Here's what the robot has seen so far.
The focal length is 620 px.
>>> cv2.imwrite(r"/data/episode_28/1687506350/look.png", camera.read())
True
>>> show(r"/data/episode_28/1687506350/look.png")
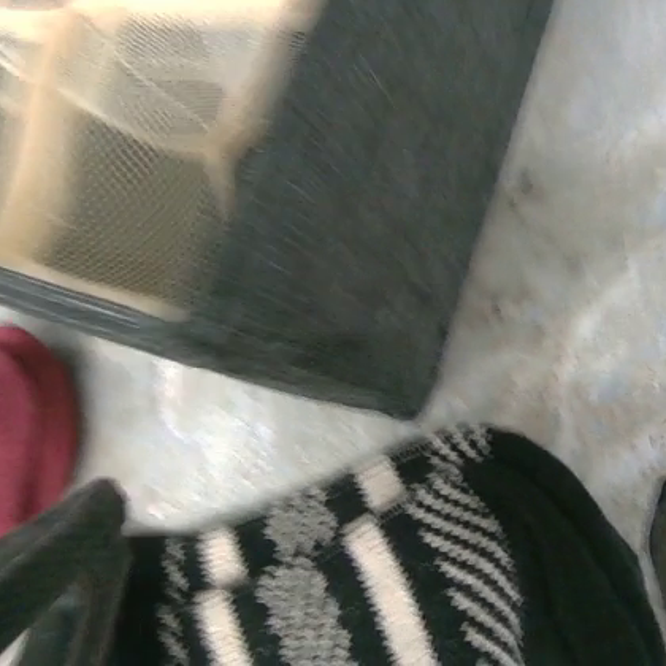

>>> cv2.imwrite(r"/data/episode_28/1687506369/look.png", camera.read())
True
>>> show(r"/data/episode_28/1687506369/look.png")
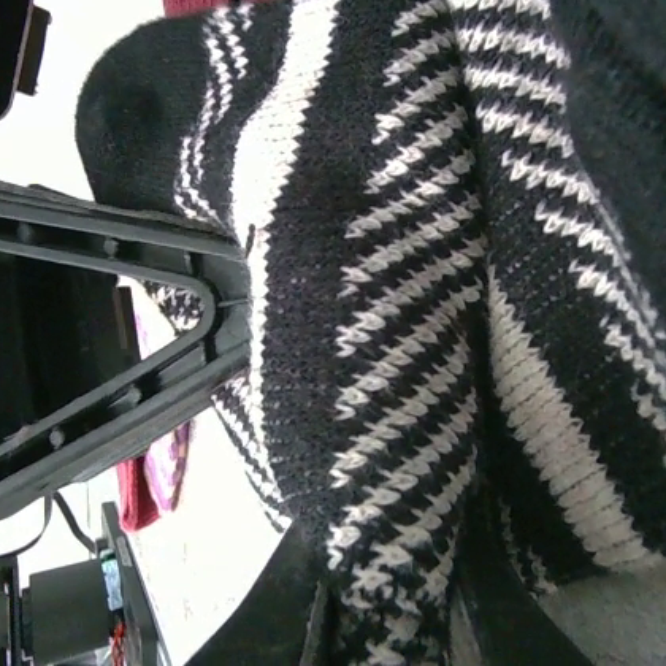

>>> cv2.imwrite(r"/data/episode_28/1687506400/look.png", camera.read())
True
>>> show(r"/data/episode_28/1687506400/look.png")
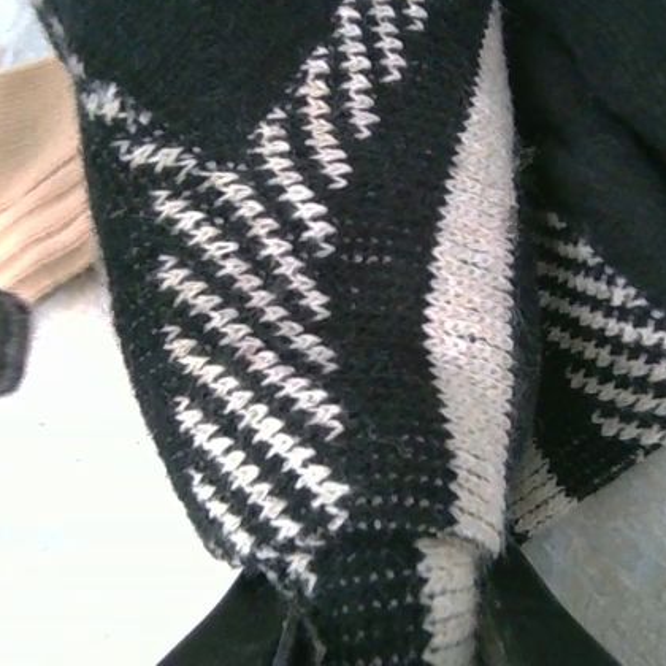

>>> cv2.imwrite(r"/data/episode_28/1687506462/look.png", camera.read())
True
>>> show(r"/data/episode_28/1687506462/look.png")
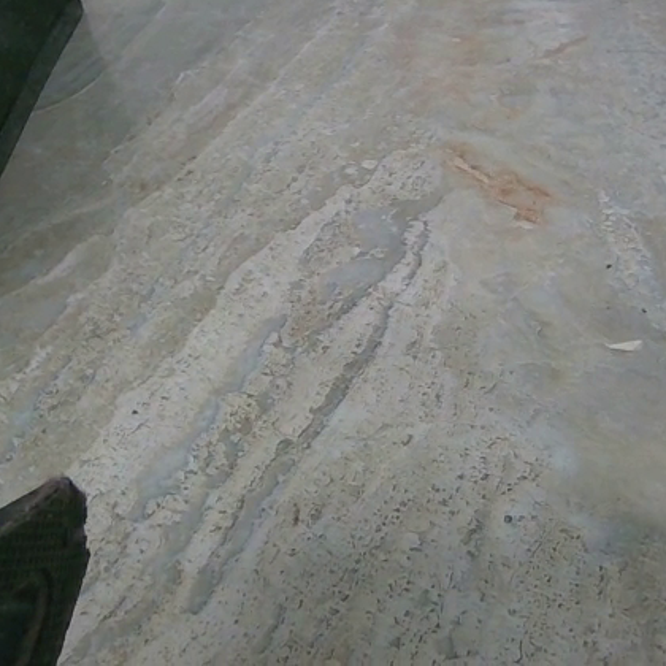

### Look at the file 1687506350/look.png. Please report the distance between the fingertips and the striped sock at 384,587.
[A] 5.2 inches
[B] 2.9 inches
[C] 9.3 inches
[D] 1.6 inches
[B] 2.9 inches

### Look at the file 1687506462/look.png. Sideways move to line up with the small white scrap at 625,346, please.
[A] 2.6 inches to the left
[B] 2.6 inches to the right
[B] 2.6 inches to the right

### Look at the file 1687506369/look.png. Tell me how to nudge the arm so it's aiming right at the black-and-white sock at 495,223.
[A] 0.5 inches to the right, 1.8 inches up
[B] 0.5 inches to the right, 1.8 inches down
[A] 0.5 inches to the right, 1.8 inches up

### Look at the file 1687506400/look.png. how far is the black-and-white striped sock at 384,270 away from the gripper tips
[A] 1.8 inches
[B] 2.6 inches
[A] 1.8 inches

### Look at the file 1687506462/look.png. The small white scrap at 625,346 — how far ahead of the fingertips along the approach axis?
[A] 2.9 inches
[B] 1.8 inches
[A] 2.9 inches

